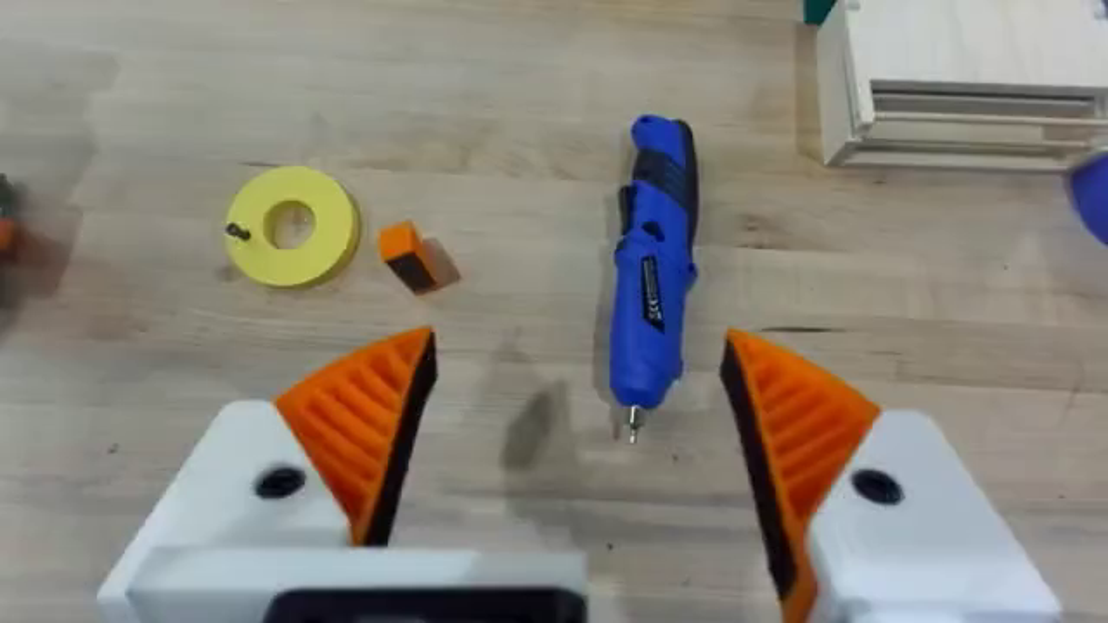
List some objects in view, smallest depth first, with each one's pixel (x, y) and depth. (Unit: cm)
- orange block: [402, 248], 36.5 cm
- blue electric screwdriver: [655, 269], 40.8 cm
- white wooden box: [944, 83], 41.9 cm
- yellow ring: [334, 239], 44.0 cm

